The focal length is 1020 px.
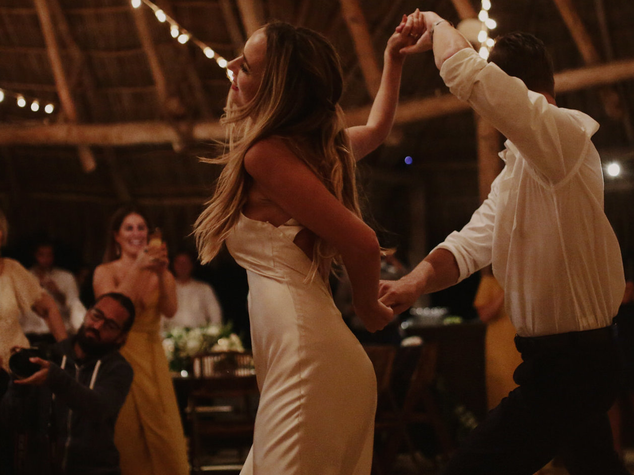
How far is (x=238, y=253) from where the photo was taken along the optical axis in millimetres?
2120

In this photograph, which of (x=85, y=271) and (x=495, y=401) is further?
(x=85, y=271)

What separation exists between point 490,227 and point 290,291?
93cm

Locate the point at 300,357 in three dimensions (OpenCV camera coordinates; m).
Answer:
(-0.03, 0.24, 2.00)

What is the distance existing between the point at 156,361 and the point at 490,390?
2485mm

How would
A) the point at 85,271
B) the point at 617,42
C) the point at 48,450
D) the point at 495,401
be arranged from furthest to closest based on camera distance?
1. the point at 617,42
2. the point at 85,271
3. the point at 495,401
4. the point at 48,450

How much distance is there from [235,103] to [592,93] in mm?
11180

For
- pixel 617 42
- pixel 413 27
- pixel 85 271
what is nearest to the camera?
pixel 413 27

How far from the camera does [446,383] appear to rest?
8152mm

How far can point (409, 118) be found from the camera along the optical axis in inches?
380

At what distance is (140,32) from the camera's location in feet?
31.8

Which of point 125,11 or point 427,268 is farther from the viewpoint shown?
point 125,11

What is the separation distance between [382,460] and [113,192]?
7231 millimetres

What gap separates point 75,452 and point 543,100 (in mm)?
2175

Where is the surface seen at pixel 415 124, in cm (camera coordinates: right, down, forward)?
(118, -136, 1228)

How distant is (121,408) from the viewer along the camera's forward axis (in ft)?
13.7

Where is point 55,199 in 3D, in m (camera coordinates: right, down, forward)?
(-3.17, -0.46, 12.24)

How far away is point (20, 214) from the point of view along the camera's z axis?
470 inches

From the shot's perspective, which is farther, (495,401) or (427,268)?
(495,401)

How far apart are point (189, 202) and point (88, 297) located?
14.8 ft

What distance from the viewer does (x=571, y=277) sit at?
8.49 ft

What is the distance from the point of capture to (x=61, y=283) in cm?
795

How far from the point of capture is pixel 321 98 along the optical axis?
2.10 meters
